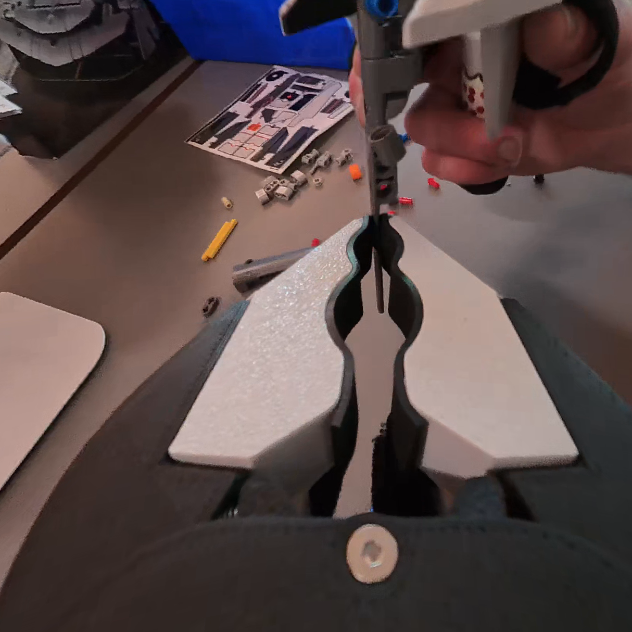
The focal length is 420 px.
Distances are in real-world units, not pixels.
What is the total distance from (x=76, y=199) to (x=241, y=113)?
0.626ft

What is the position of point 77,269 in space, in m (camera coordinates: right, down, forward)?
(-0.202, -0.045, 0.396)

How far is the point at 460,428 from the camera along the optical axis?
0.07 m

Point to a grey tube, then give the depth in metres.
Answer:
(265, 266), 0.306 metres

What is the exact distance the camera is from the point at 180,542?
5.7 cm

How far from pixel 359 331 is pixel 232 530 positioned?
0.22 metres

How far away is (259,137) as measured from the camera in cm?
41.1

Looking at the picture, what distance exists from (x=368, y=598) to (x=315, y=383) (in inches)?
1.36

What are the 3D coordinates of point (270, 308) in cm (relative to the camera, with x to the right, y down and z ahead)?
(-0.9, -0.3, 9.5)

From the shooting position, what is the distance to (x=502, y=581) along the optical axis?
0.159ft

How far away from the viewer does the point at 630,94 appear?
18.8 cm

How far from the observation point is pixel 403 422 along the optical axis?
7.4 cm

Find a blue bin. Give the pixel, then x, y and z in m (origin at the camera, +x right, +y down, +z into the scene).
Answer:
(254, 17), at (-0.066, -0.330, 0.436)

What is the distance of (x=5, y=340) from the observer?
36.9 centimetres

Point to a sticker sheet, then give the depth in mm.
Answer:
(270, 114), 428 mm

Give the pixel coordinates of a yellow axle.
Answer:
(219, 239)

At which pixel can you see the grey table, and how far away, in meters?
[552, 277], 0.240 meters

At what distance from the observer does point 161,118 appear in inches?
19.68

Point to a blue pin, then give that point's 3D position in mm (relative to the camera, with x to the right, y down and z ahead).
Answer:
(381, 1), at (15, -72, 86)

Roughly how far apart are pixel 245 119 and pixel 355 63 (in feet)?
1.04
